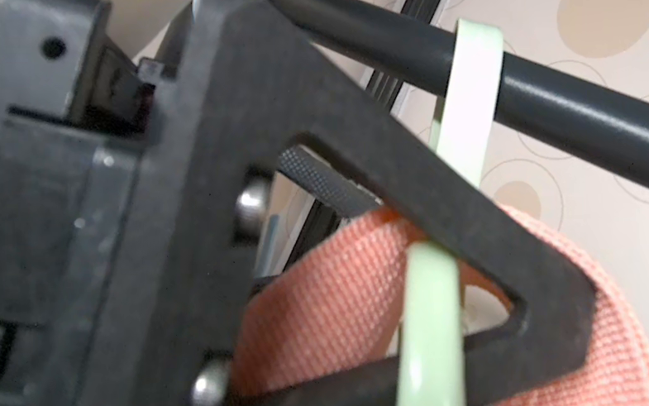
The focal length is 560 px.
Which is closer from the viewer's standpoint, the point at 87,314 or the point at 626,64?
the point at 87,314

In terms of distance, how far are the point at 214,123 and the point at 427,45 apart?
11.2 centimetres

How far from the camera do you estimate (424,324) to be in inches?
3.40

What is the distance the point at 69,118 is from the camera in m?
0.088

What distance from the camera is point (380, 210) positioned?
10.0cm

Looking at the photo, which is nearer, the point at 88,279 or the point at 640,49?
the point at 88,279

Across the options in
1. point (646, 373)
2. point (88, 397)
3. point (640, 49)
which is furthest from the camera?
point (640, 49)

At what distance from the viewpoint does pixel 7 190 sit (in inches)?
3.37

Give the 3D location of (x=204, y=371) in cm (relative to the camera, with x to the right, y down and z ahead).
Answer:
(-1.4, 1.9, 7.5)

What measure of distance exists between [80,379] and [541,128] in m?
0.119

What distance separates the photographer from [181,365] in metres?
0.072

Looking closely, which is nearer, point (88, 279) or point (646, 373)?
point (88, 279)

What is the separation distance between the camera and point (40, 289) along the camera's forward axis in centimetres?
8.6

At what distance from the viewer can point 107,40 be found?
0.323ft

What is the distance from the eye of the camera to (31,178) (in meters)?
0.086

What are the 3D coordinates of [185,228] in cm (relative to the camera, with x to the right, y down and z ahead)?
(-1.6, 0.2, 7.0)

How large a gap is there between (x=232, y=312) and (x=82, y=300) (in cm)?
1.7

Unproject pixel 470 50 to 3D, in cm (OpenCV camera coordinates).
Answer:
(3.5, -3.4, 12.4)

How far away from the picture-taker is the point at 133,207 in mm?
70

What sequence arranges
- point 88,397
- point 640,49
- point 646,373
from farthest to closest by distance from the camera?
point 640,49, point 646,373, point 88,397

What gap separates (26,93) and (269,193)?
0.038 metres

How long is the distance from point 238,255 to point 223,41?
2.5 cm
